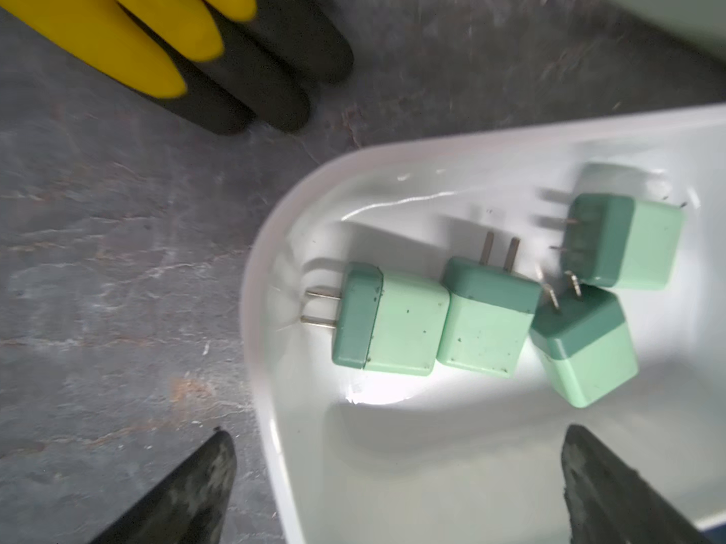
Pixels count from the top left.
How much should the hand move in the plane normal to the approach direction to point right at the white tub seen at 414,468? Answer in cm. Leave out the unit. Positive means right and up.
[1.2, -8.6]
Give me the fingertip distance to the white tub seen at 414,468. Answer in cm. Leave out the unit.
10.4
